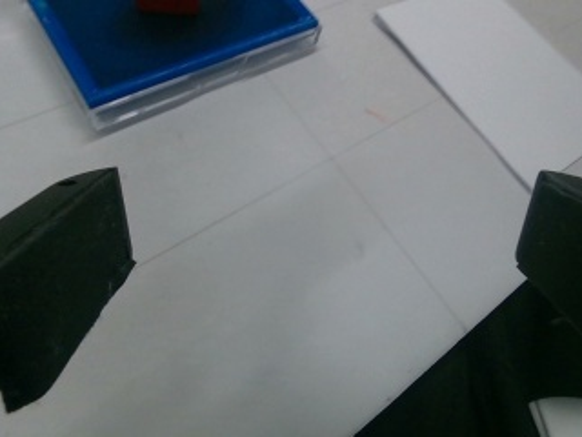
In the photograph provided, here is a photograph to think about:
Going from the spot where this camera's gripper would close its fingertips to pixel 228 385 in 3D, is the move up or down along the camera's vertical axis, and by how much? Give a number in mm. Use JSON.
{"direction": "down", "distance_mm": 70}

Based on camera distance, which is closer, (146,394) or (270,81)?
(146,394)

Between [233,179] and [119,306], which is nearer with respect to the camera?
[119,306]

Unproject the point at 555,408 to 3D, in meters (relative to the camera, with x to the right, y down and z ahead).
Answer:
(0.118, 0.085, 0.173)

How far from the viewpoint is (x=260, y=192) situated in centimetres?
19.3

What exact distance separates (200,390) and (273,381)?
29 mm

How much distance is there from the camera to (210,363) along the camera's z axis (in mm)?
158

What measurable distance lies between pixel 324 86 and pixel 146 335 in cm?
16.0

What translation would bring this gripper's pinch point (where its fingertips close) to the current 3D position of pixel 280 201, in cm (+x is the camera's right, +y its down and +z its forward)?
(-1.1, -0.4, 8.5)

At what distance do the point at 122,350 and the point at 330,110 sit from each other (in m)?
0.157

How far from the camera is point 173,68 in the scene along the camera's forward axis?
0.641 feet

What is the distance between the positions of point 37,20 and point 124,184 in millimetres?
113

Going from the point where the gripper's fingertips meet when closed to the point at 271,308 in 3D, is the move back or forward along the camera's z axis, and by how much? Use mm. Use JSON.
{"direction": "forward", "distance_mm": 64}

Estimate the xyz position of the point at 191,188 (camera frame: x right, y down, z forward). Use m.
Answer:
(-0.047, -0.014, 0.188)

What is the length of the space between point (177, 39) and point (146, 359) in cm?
15.6

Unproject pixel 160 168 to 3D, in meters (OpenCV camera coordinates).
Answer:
(-0.062, -0.024, 0.190)

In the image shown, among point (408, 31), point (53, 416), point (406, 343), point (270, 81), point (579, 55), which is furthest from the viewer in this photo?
point (579, 55)

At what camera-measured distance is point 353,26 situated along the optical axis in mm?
250

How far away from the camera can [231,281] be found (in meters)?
0.173

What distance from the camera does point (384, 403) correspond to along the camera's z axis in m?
0.163

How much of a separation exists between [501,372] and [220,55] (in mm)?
204

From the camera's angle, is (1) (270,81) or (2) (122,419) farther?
(1) (270,81)

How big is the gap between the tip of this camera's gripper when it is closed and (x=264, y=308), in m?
0.079

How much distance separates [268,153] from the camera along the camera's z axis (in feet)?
0.665

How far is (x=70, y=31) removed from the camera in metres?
0.196

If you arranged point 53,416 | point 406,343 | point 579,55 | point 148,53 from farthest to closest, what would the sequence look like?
point 579,55 → point 148,53 → point 406,343 → point 53,416

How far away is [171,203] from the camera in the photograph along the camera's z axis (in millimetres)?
184
